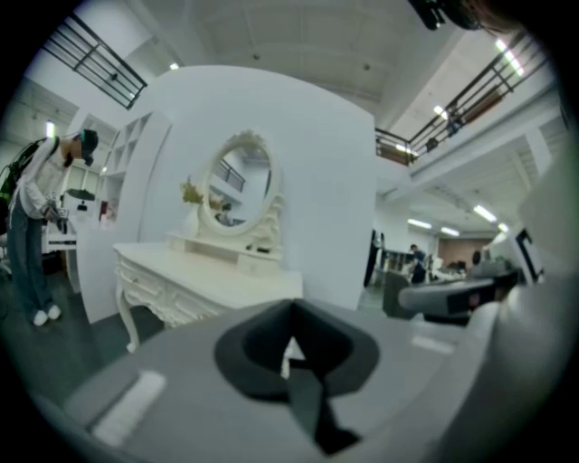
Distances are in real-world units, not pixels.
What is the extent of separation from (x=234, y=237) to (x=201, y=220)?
26.1 centimetres

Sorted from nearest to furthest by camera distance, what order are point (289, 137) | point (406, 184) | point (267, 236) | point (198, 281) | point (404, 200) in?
point (198, 281) → point (267, 236) → point (289, 137) → point (406, 184) → point (404, 200)

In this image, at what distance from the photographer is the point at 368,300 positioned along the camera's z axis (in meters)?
2.38

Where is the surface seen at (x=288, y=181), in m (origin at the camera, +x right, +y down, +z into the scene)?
(-0.015, -0.316, 0.824)

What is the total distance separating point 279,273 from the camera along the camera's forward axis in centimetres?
68.7

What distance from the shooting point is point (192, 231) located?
715 mm

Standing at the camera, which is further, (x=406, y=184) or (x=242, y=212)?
(x=406, y=184)

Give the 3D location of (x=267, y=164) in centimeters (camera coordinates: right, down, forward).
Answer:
(-14.8, -43.1, 81.1)

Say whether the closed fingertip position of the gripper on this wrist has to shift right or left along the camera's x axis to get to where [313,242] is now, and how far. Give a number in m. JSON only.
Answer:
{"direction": "right", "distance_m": 0.128}

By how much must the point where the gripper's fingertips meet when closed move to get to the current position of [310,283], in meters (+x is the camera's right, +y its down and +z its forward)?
(0.114, 0.261, 0.679)

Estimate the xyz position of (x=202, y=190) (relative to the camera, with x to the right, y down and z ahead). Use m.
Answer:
(-0.589, -0.276, 0.796)

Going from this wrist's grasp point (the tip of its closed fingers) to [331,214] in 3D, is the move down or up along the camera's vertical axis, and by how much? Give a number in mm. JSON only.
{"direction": "up", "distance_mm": 156}

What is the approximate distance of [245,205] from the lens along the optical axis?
86.4 cm

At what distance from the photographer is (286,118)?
84.8 cm

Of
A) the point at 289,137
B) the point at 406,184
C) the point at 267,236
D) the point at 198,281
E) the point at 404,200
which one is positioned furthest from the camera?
the point at 404,200

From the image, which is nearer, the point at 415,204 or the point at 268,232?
the point at 268,232

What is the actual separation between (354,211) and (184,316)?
0.99 meters

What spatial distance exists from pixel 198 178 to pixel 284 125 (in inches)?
28.30

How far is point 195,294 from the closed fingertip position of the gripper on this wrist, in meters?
0.41

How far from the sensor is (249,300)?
361 mm

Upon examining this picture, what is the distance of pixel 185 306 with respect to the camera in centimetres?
36.9

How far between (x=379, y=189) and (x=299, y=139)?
315.6cm

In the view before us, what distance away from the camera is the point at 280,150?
0.84 metres

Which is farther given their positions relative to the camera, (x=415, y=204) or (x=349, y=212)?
(x=415, y=204)

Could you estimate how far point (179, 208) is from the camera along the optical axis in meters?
0.86

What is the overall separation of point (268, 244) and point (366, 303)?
259.2cm

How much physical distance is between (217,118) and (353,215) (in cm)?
133.7
